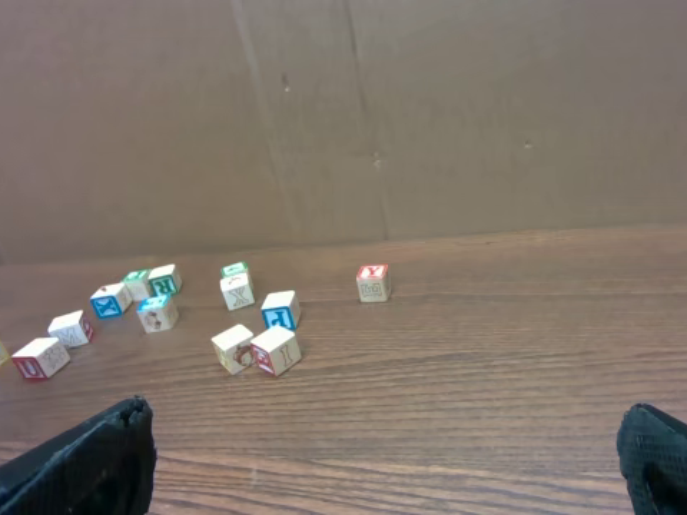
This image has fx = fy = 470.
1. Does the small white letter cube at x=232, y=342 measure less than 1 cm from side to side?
nope
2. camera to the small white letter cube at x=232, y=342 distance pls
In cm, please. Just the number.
42.5
